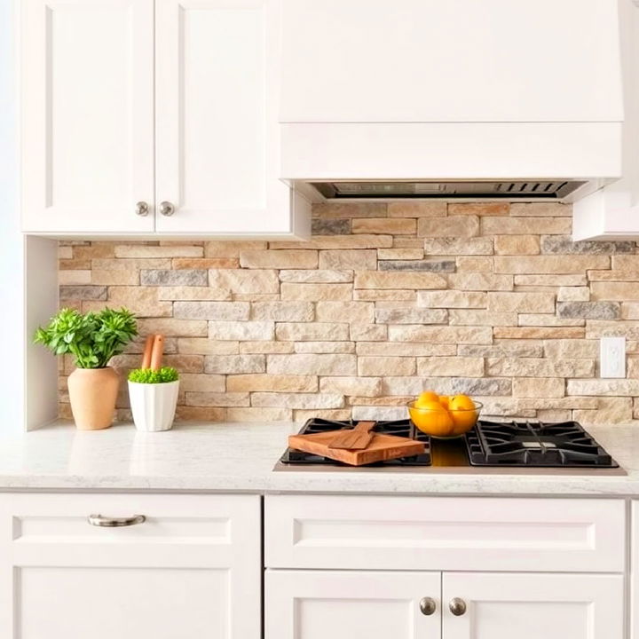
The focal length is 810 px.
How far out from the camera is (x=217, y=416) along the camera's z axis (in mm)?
2549

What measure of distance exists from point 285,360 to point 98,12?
1.14 m

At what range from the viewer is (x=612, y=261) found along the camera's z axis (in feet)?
8.04

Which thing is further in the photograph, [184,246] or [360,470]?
[184,246]

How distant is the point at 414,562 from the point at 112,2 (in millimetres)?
1661

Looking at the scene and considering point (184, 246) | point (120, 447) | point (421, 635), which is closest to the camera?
point (421, 635)

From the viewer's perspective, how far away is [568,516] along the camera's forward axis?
71.0 inches

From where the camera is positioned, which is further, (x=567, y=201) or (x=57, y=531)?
(x=567, y=201)

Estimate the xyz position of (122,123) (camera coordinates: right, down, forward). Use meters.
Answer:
(-0.54, -0.54, 2.21)

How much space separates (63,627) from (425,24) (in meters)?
1.68

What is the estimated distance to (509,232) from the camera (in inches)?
97.3

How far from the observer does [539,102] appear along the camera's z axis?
194 centimetres

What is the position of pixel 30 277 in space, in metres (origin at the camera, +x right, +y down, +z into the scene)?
(-0.85, -0.12, 2.38)

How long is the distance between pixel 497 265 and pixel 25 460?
146cm

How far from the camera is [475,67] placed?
1.95m

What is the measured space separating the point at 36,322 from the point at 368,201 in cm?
106

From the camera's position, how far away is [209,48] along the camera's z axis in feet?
7.15

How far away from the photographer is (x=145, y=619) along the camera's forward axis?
6.16ft

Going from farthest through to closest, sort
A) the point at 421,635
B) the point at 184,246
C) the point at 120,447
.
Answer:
1. the point at 184,246
2. the point at 120,447
3. the point at 421,635

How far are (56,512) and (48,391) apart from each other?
2.31ft

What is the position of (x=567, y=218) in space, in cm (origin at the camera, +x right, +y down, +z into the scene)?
(76, -31, 246)

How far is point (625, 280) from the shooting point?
8.04 ft

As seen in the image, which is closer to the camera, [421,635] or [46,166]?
[421,635]
